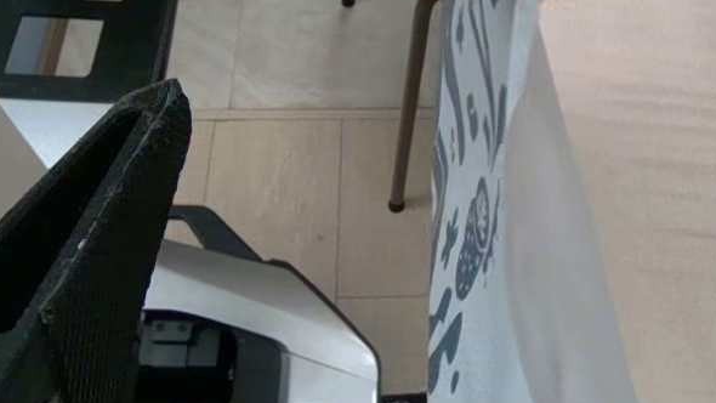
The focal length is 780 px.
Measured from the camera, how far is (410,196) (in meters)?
1.265

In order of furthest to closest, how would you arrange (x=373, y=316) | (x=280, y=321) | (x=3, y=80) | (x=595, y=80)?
(x=373, y=316) > (x=280, y=321) > (x=3, y=80) > (x=595, y=80)

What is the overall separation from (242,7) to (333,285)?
0.611 meters

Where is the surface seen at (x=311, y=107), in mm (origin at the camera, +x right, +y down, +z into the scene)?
(-78, -167, 1371)

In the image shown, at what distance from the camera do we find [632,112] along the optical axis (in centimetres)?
34.9

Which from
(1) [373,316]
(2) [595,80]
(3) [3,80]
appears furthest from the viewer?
(1) [373,316]

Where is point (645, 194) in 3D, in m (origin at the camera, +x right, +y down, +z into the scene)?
(0.124, -0.003, 0.329)

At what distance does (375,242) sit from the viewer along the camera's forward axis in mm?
1232

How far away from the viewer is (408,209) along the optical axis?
125.2 cm

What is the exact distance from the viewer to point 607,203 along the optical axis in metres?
0.329

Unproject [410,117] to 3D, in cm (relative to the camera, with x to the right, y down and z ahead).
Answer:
(8.0, -12.6, 114.4)

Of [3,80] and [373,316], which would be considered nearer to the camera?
[3,80]

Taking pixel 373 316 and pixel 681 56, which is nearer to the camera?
pixel 681 56

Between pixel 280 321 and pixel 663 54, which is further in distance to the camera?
pixel 280 321

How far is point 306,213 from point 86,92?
0.723 metres

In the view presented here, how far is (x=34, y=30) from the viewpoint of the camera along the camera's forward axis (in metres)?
0.594

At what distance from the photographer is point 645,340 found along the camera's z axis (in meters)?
0.295

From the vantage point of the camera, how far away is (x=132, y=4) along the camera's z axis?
0.605m

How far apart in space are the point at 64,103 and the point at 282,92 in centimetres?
85.1

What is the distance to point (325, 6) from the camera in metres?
1.490

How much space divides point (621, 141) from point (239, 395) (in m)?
0.611

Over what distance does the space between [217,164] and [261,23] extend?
316mm

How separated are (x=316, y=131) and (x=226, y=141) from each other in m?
0.153
